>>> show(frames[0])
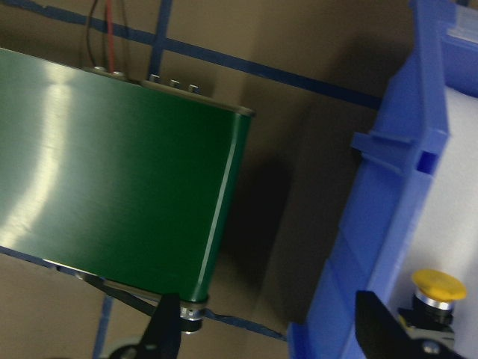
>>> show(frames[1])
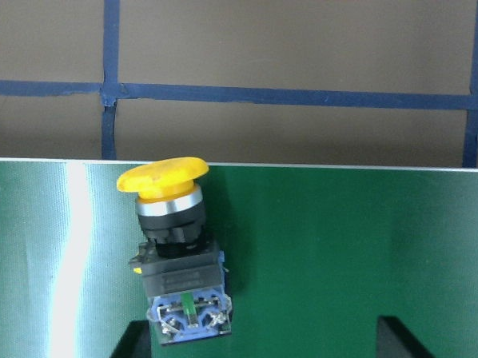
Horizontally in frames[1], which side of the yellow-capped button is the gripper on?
Right.
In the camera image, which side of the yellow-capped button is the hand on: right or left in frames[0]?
Left.
